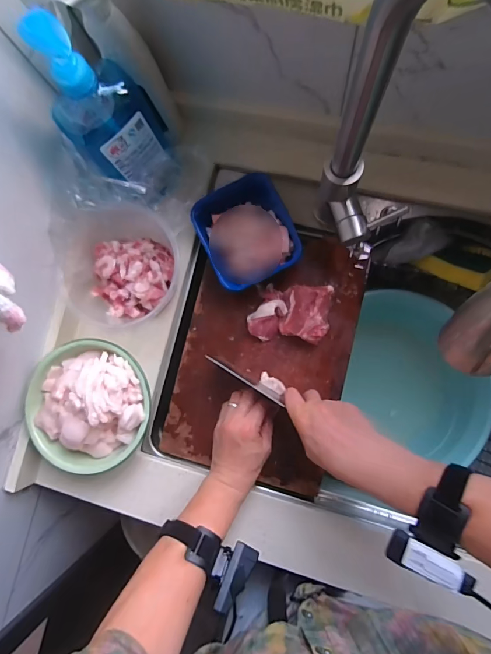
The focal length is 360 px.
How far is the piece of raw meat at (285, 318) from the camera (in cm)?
52.0
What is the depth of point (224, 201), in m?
0.50
